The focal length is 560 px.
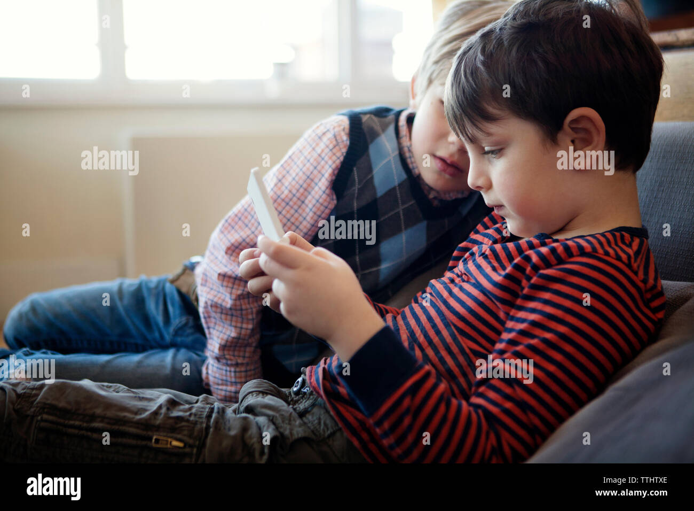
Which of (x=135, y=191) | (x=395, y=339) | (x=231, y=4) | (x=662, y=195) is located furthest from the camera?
(x=231, y=4)

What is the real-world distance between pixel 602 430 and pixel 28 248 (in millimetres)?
2312

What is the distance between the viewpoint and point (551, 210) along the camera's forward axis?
2.29 ft

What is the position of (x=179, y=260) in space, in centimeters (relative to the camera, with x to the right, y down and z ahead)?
(-67, 2, 222)

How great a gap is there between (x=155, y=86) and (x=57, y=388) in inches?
77.4

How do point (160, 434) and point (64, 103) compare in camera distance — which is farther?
point (64, 103)

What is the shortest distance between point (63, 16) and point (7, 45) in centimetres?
25

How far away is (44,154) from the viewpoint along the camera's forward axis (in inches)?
87.7

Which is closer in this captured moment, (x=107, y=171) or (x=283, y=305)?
(x=283, y=305)

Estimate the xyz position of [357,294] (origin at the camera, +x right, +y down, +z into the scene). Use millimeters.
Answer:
(12, 41, 590)

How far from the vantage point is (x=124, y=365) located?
1064 mm

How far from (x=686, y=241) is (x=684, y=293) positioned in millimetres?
139

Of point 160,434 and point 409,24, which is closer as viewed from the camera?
point 160,434

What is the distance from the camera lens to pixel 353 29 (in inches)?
105

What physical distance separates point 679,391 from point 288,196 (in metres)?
0.70

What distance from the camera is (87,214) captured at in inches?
90.3

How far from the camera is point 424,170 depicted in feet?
3.47

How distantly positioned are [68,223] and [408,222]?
5.72ft

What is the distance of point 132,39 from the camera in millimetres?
2395

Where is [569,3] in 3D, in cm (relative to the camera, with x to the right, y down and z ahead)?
(28, -32, 71)

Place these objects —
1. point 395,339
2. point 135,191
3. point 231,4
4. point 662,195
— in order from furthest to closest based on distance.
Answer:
point 231,4 > point 135,191 > point 662,195 > point 395,339

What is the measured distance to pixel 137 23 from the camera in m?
2.40

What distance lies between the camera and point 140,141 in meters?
2.12
